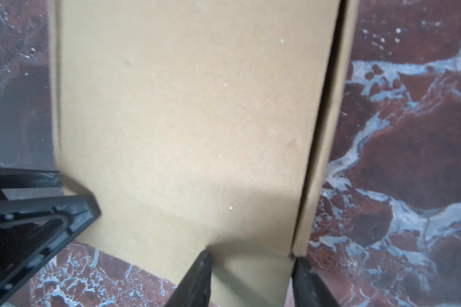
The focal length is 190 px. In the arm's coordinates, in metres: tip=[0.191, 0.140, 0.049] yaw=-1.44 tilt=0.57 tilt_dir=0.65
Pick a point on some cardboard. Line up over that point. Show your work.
Cardboard: at (189, 68)
Where the gripper would land: (246, 259)
Error right in the picture ~ -0.019 m
Error up in the picture ~ 0.084 m
Picture right, in the arm's axes = (cos(yaw), sin(yaw)) = (cos(-1.44), sin(-1.44)) = (0.130, -0.991)
Picture up, in the arm's axes = (-sin(yaw), cos(yaw)) = (0.991, 0.130)
Move = error right * picture right + error up * picture up = -0.019 * (0.130, -0.991) + 0.084 * (0.991, 0.130) = (0.081, 0.030) m
Target = tip + move = (0.191, 0.140) + (0.081, 0.030) = (0.272, 0.170) m
Length of the move = sqrt(0.081**2 + 0.030**2) = 0.086 m
Lined up before moving (within 0.02 m)? 0.086 >= 0.02, so no
